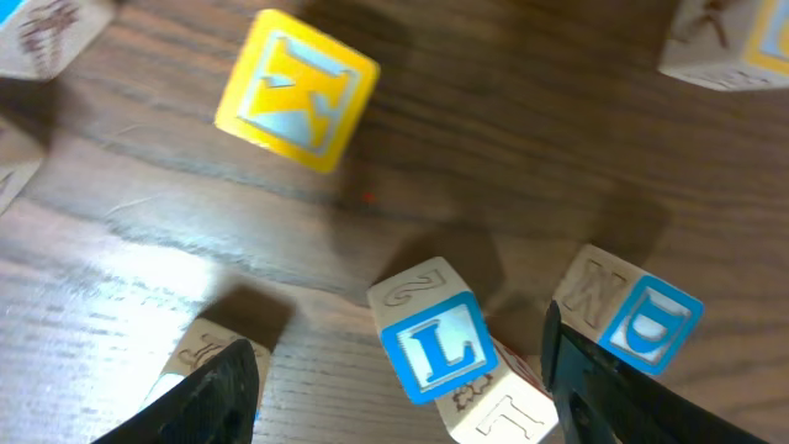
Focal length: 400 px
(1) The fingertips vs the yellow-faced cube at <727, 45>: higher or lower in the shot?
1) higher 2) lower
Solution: 2
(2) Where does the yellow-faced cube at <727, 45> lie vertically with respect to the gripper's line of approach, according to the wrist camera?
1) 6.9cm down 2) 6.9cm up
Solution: 2
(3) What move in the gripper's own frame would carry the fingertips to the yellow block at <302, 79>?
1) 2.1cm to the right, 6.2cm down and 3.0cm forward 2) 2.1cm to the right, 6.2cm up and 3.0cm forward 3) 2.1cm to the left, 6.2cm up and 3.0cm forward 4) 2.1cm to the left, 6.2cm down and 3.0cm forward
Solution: 3
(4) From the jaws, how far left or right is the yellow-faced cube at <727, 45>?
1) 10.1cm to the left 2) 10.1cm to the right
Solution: 2
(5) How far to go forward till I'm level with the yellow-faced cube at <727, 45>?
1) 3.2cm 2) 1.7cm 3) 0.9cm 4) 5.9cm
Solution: 4
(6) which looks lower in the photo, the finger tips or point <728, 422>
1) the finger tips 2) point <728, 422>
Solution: 2
